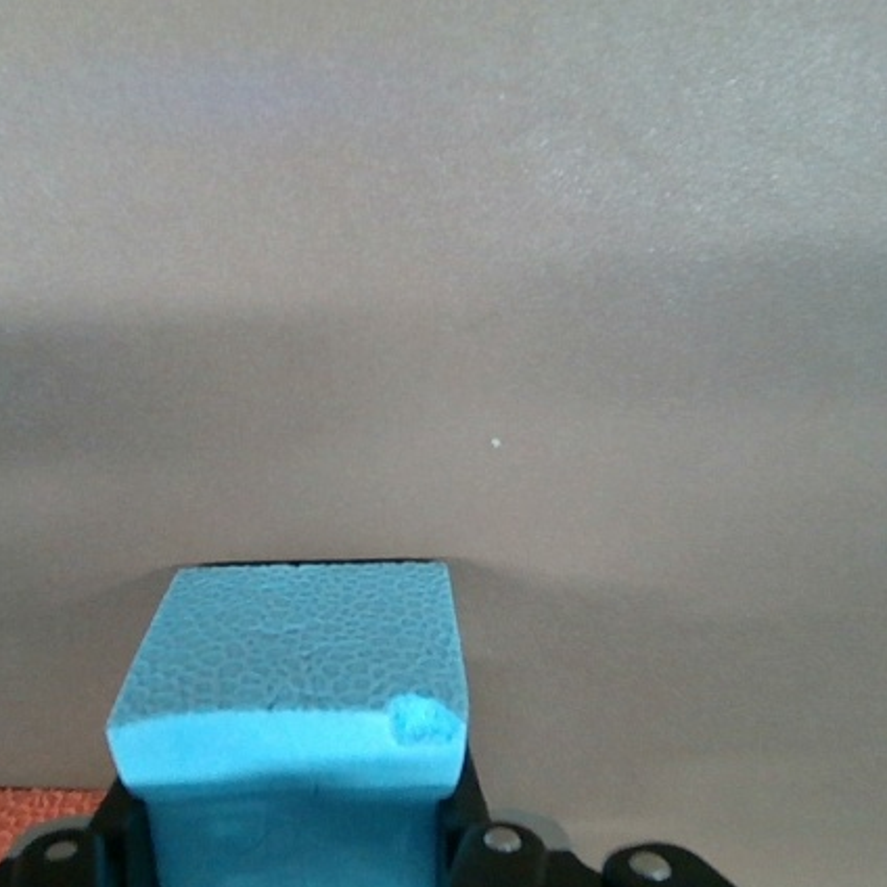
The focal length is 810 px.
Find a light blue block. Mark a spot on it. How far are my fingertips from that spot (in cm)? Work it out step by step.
Where the fingertips would meet: at (303, 764), depth: about 16.4 cm
Light blue block: at (289, 729), depth: about 11.9 cm
Ahead = object depth - fingertip depth = 11.9 - 16.4 = -4.5 cm
Right of the fingertips: about 0.1 cm
Down from the fingertips: about -2.2 cm
Total distance = sqrt(ahead^2 + right^2 + down^2) = sqrt((-4.5)^2 + 0.1^2 + (-2.2)^2) = 5.0 cm
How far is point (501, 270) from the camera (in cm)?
16.6
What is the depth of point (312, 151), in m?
0.161
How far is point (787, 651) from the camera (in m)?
0.186
